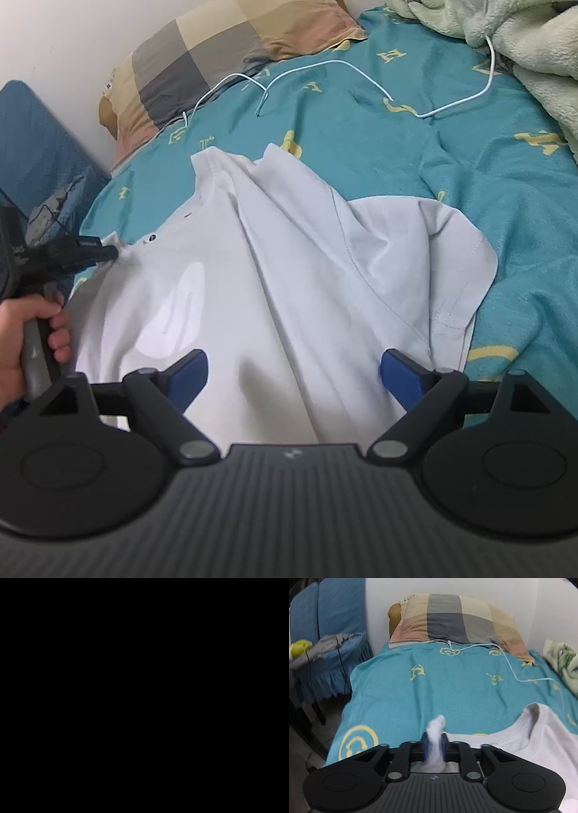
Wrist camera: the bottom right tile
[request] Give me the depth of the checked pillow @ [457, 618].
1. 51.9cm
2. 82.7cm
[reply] 1
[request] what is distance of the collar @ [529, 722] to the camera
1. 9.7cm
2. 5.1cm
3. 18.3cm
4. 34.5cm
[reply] 3
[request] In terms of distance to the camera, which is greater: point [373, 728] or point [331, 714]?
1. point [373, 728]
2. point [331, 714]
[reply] 2
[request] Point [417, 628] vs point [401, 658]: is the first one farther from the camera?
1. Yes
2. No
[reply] 1
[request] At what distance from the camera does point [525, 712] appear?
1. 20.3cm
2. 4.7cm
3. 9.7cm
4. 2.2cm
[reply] 1
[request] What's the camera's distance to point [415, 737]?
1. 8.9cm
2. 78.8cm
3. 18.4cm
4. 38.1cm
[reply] 3
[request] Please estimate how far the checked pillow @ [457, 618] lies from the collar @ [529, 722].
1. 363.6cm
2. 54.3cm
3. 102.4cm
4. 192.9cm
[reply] 2
